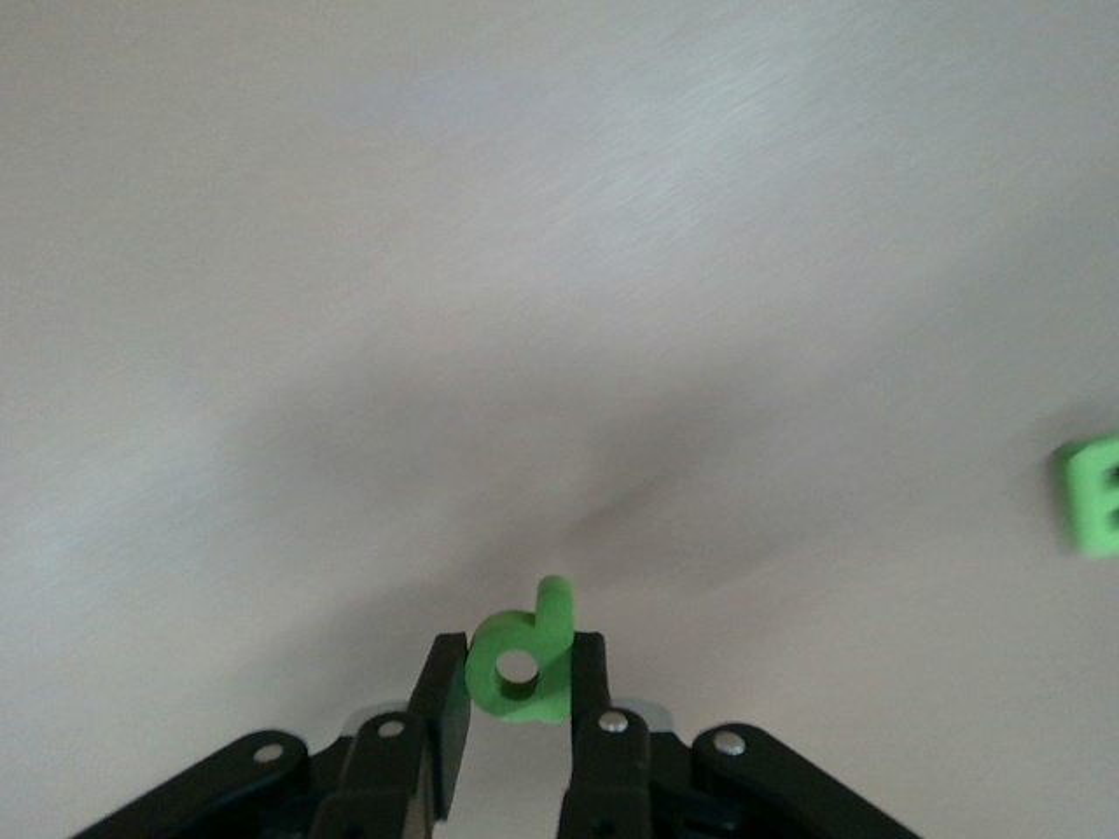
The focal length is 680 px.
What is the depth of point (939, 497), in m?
0.185
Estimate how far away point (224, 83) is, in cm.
16.9
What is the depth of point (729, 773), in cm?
10.1
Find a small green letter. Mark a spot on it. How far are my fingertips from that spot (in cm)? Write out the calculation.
Where the fingertips would meet: pixel (518, 668), depth ≈ 16.4 cm
Small green letter: pixel (546, 633), depth ≈ 14.7 cm
Ahead = object depth − fingertip depth = 14.7 − 16.4 = -1.7 cm
Right of the fingertips ≈ 0.7 cm
Down from the fingertips ≈ -1.4 cm
Distance = √(ahead² + right² + down²) = √((-1.7)² + 0.7² + (-1.4)²) = 2.3 cm
